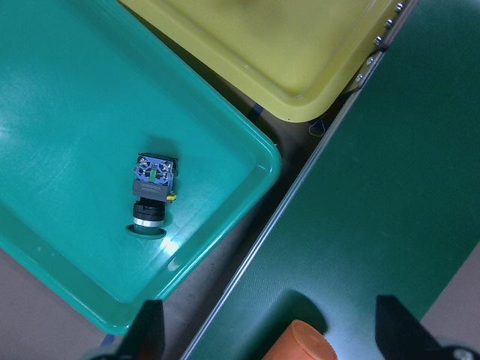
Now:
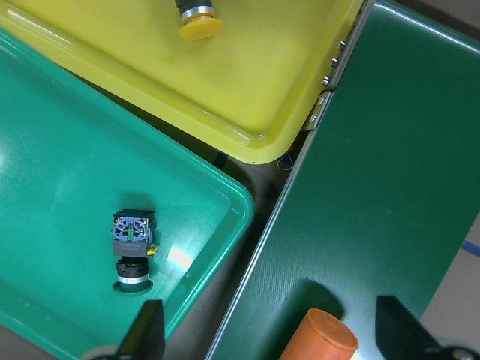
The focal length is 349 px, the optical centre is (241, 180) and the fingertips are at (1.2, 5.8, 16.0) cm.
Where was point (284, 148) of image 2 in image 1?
[320, 111]
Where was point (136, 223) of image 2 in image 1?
[160, 166]
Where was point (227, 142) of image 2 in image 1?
[264, 94]
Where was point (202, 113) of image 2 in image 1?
[242, 64]
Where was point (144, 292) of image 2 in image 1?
[157, 237]
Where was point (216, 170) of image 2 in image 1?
[250, 124]
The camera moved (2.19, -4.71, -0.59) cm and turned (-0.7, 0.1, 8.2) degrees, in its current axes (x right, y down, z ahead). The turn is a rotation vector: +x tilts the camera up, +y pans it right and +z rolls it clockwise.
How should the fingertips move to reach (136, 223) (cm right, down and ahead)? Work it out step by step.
In image 1: (160, 166)
Lens distortion: small
Without the rotation = (160, 166) rotated by (0.7, -0.1, -8.2) degrees = (158, 173)
Parallax in y = 173 − 223 = -50 px
Pixels from centre = 173 − 180 = -7 px
Depth = (focal length × move down − pixels from centre × move ahead) / parallax = (349 × (-4.71) − (-7) × (-0.59)) / (-50) = (-1643.79 − 4.13) / (-50) = -1647.92 / (-50) = 33.0 cm
Right of the camera = (x − centre x) × depth / focal length = (136 − 241) × 33.0 / 349 = -9.9 cm
Down from the camera = (y − centre y) × depth / focal length = (223 − 180) × 33.0 / 349 = 4.1 cm
Offset = (right, down, depth) − fingertips = (-9.9, 4.1, 33.0) − (1.2, 5.8, 16.0) = (-11.1, -1.7, 17.0) cm
Is that point where the fingertips would close? no
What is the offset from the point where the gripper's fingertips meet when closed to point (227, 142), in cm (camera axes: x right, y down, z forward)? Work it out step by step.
In image 1: (264, 94)
Lens distortion: small
Without the rotation = (264, 94) rotated by (0.7, -0.1, -8.2) degrees = (251, 87)
Parallax in y = 87 − 142 = -55 px
Pixels from centre = 87 − 180 = -93 px
Depth = (focal length × move down − pixels from centre × move ahead) / parallax = (349 × (-4.71) − (-93) × (-0.59)) / (-55) = (-1643.79 − 54.87) / (-55) = -1698.66 / (-55) = 30.9 cm
Right of the camera = (x − centre x) × depth / focal length = (227 − 241) × 30.9 / 349 = -1.2 cm
Down from the camera = (y − centre y) × depth / focal length = (142 − 180) × 30.9 / 349 = -3.4 cm
Offset = (right, down, depth) − fingertips = (-1.2, -3.4, 30.9) − (1.2, 5.8, 16.0) = (-2.4, -9.2, 14.9) cm
Is that point where the fingertips would close? no
